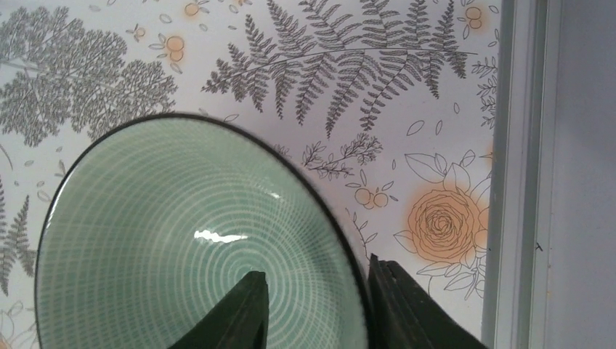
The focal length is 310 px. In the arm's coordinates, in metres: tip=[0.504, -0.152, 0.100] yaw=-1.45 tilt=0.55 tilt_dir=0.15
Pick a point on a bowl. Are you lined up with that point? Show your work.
Bowl: pixel (184, 209)
Spot straight below the gripper: (318, 270)
Gap right in the picture: about -0.053 m
Gap up in the picture: about 0.025 m
Picture right, in the arm's axes = (cos(yaw), sin(yaw)) = (cos(-1.45), sin(-1.45)) = (0.121, -0.993)
Picture up, in the arm's axes = (-sin(yaw), cos(yaw)) = (0.993, 0.121)
Move = gap right * picture right + gap up * picture up = -0.053 * (0.121, -0.993) + 0.025 * (0.993, 0.121) = (0.018, 0.056) m
New position = tip + move = (0.504, -0.152) + (0.018, 0.056) = (0.522, -0.096) m
Length of the move = sqrt(0.018^2 + 0.056^2) = 0.059 m
Lined up (within 0.02 m)? 0.059 >= 0.02, so no
